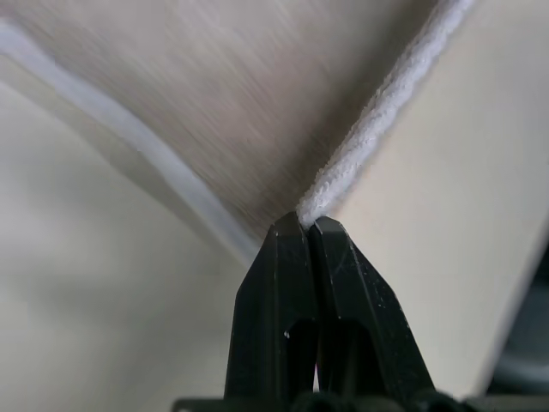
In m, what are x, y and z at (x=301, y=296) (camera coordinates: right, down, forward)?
(0.005, 0.017, 0.063)

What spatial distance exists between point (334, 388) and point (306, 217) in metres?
0.039

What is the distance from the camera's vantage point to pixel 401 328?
61 millimetres

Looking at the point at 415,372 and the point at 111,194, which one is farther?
the point at 111,194

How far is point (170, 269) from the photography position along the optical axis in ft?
0.388

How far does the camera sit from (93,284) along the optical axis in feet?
0.381

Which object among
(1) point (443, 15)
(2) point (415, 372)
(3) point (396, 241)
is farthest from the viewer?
(3) point (396, 241)

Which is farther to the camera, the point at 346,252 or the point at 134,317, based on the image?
the point at 134,317

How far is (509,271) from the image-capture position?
0.487 feet

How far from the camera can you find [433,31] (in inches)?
3.83

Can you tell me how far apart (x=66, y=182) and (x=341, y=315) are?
110 millimetres

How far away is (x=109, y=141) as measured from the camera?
12.5cm

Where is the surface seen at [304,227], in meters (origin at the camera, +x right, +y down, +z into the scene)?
(0.008, 0.005, 0.086)

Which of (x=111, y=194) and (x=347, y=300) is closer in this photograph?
(x=347, y=300)

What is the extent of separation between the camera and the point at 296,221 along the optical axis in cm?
8.4

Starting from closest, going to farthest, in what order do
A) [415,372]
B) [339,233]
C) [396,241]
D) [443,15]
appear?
[415,372]
[339,233]
[443,15]
[396,241]

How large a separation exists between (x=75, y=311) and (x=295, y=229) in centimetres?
8.4

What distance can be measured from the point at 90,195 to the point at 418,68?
0.116 meters

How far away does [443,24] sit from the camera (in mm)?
98

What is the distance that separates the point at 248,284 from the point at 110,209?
7.7 cm

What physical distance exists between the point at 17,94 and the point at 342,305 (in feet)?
0.450

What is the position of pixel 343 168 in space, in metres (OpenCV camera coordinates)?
(0.018, -0.010, 0.087)

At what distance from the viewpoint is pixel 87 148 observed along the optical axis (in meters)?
0.125
